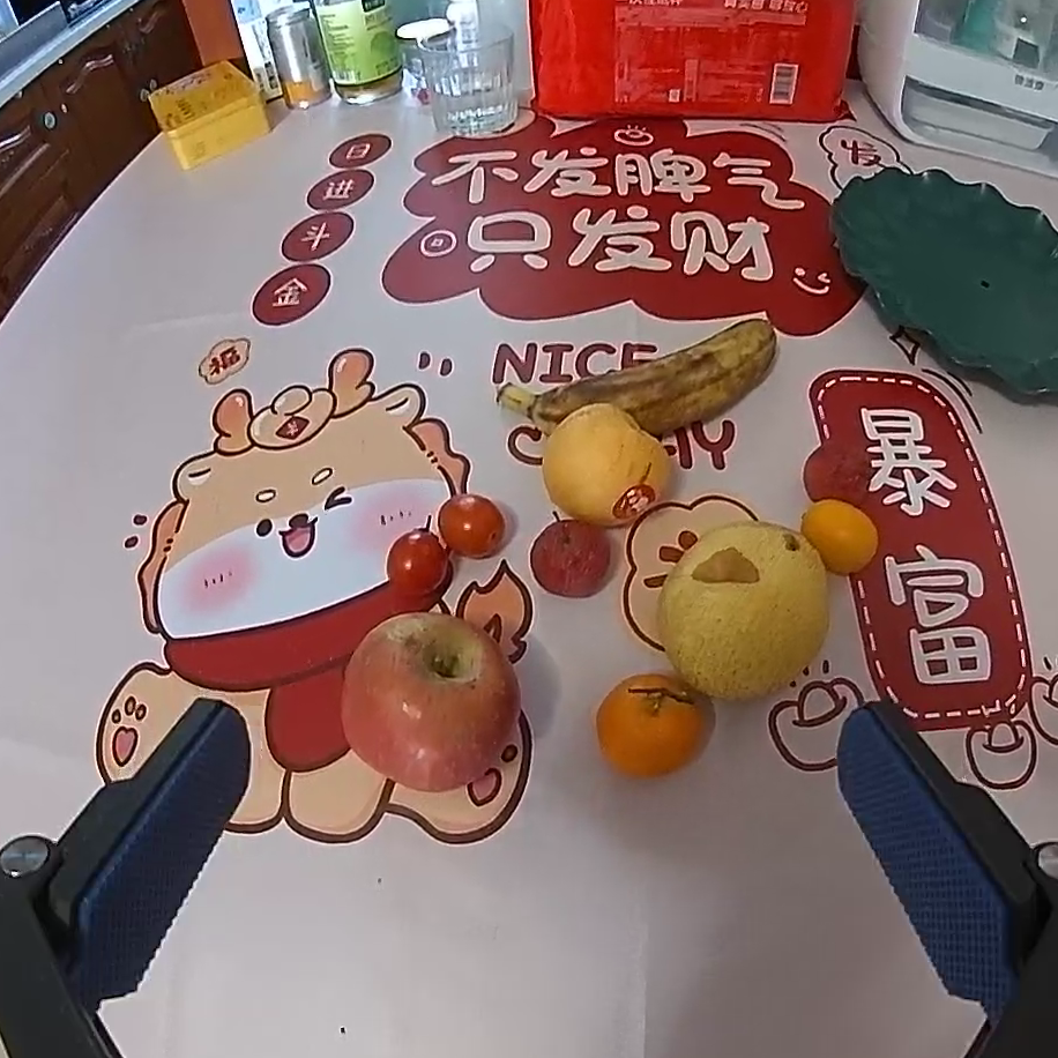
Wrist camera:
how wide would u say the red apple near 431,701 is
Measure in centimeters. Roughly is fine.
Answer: ~6 cm
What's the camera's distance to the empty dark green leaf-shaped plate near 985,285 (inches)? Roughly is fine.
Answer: ~16 in
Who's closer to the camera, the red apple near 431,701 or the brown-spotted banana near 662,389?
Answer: the red apple
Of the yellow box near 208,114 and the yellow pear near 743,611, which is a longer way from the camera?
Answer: the yellow box
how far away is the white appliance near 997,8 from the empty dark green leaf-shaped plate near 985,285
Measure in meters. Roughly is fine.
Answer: ~0.29 m
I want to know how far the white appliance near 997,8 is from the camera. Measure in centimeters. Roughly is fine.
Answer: ~40 cm
